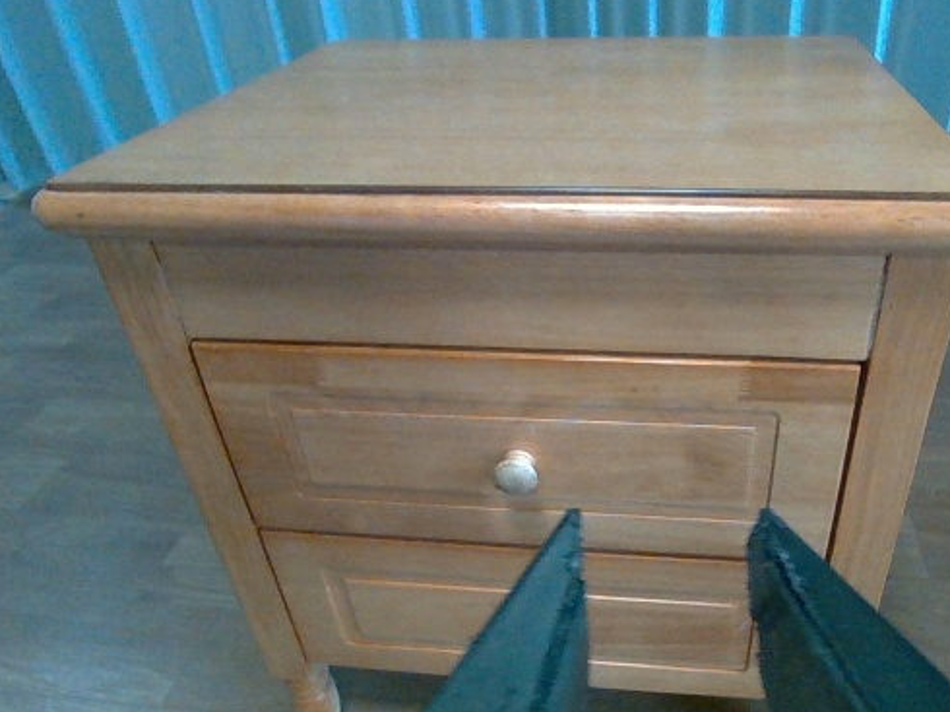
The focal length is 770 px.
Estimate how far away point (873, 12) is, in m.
1.398
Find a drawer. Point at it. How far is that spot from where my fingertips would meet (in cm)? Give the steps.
Where the fingertips would meet: at (649, 528), depth: about 10.0 cm
Drawer: at (348, 441), depth: about 46.0 cm
Forward = object depth - fingertip depth = 46.0 - 10.0 = 36.0 cm
Right of the fingertips: about -15.2 cm
Down from the fingertips: about 2.9 cm
Total distance = sqrt(forward^2 + right^2 + down^2) = sqrt(36.0^2 + (-15.2)^2 + 2.9^2) = 39.2 cm
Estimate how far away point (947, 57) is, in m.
1.425
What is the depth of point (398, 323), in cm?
41.2
